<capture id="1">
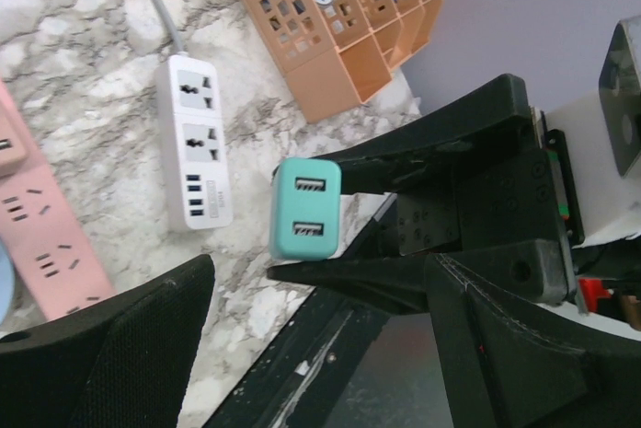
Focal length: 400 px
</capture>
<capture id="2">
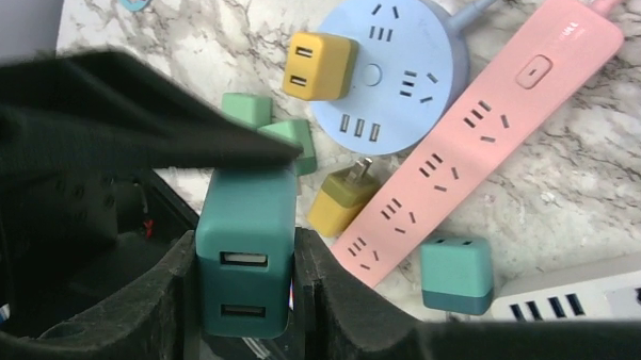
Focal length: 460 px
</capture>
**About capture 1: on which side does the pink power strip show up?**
Left.

